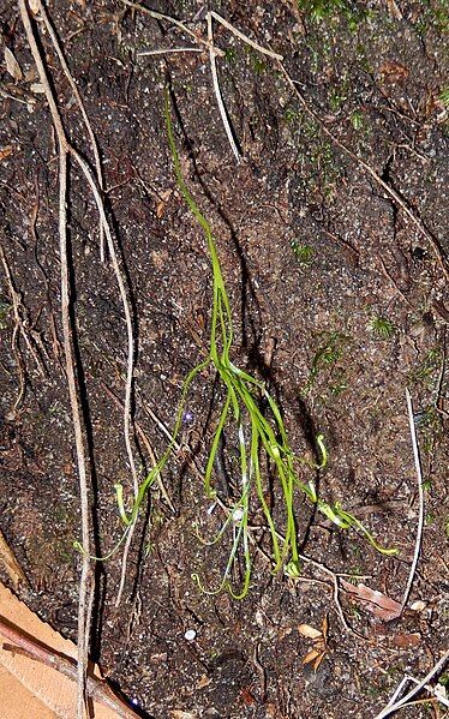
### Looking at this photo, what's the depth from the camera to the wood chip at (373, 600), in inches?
The estimated depth of the wood chip at (373, 600) from the camera is 12.2 inches.

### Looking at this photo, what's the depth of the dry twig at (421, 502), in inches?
The estimated depth of the dry twig at (421, 502) from the camera is 11.9 inches.

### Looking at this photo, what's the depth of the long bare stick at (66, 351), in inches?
The estimated depth of the long bare stick at (66, 351) from the camera is 11.2 inches.

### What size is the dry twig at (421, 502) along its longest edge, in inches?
Taking its longest dimension, the dry twig at (421, 502) measures about 2.5 inches.

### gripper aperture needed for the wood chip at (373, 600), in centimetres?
The true width of the wood chip at (373, 600) is 0.6 centimetres.

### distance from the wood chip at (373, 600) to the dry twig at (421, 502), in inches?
The wood chip at (373, 600) and the dry twig at (421, 502) sit about 1.3 inches from each other.

